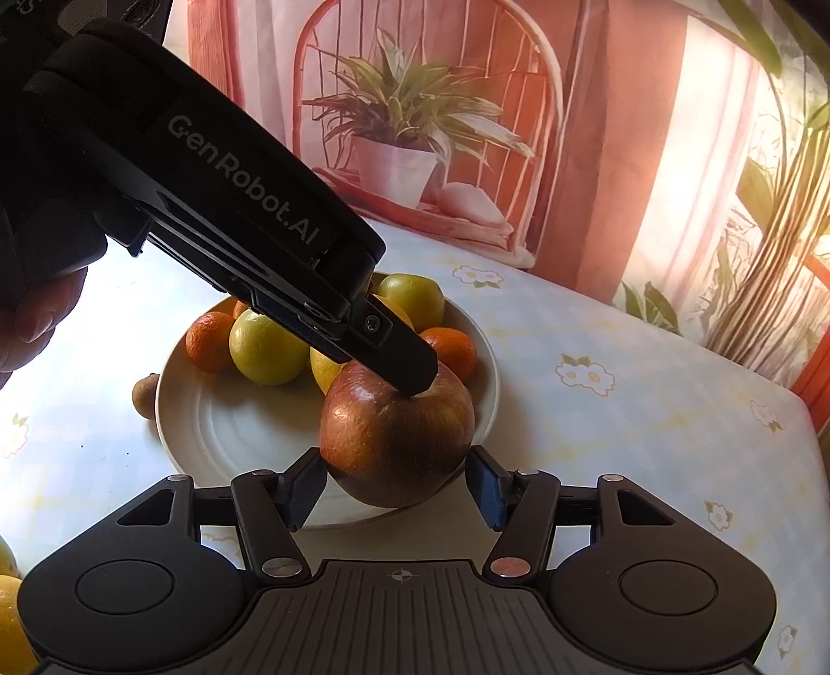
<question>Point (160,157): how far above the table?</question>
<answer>6.4 inches</answer>
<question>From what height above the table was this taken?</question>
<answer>6.8 inches</answer>
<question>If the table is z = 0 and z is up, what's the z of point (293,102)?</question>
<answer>4.8 inches</answer>
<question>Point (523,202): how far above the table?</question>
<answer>1.3 inches</answer>
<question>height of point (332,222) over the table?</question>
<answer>5.7 inches</answer>
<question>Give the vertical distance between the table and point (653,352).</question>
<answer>0.0 inches</answer>
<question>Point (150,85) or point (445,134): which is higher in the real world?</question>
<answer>point (150,85)</answer>
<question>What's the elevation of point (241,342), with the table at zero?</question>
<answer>1.6 inches</answer>
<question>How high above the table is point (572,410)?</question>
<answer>0.0 inches</answer>
